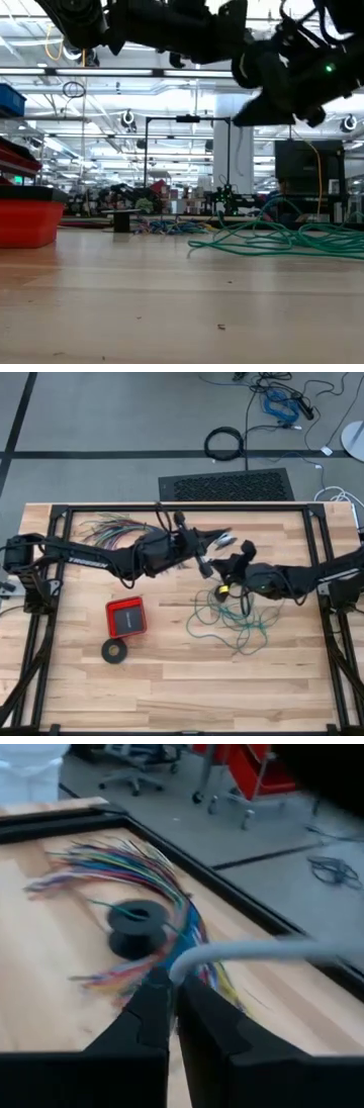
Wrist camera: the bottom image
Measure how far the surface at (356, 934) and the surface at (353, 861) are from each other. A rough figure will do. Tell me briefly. Looks like 107 centimeters.
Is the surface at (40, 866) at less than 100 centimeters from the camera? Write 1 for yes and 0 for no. 1
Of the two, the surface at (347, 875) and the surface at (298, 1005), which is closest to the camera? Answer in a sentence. The surface at (298, 1005) is the nearer one.
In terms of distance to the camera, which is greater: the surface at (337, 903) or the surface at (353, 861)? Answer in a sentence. I think the surface at (353, 861).
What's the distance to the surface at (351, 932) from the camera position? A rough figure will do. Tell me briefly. Depth: 186 centimeters.
